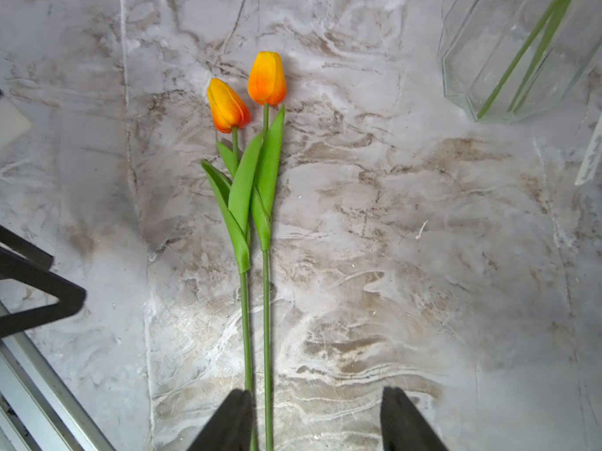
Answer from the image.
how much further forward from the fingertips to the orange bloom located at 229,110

about 21.7 cm

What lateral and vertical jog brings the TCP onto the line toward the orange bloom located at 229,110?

8.1 cm to the left, 6.4 cm up

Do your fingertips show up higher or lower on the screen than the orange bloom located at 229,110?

lower

